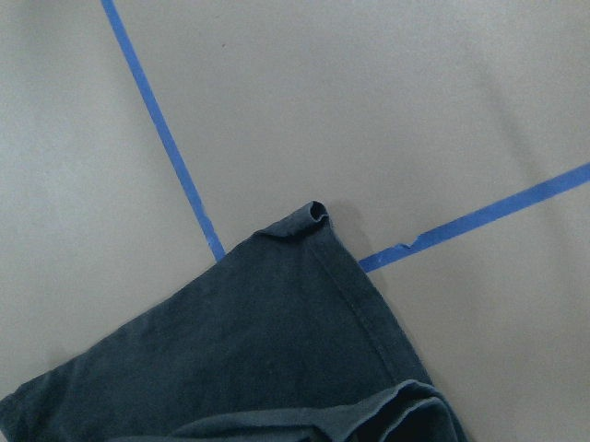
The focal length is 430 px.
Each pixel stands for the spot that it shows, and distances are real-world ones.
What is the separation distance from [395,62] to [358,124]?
0.147 feet

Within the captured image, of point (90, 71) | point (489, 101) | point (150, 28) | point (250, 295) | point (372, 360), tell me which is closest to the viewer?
point (489, 101)

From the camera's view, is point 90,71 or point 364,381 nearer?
point 364,381

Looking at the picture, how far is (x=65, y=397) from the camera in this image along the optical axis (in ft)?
1.224

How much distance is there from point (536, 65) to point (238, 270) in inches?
9.02

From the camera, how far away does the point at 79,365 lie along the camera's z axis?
36.5 cm

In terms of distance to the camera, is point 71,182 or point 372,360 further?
point 71,182

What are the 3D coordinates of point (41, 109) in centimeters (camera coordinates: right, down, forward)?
(-22.2, -9.7, 37.1)

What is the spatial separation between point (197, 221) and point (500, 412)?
0.797 feet

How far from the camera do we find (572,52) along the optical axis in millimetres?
240

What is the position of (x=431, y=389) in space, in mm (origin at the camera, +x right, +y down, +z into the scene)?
(86, 107, 270)

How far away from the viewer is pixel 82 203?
0.363 meters

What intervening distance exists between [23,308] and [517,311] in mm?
412

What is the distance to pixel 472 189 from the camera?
26.2 centimetres

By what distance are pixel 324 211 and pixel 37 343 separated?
0.996 ft

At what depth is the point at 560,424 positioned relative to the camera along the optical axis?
10.03 inches

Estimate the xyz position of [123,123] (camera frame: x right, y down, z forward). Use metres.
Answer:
(-0.139, -0.077, 0.343)

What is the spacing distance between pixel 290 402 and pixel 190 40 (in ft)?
0.902

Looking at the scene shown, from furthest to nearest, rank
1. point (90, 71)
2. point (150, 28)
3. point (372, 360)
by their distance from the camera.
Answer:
point (90, 71) → point (150, 28) → point (372, 360)

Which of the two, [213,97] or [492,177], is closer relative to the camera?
[492,177]

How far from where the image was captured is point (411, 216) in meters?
0.274

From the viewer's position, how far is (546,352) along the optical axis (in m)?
0.255

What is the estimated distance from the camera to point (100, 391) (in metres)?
0.360
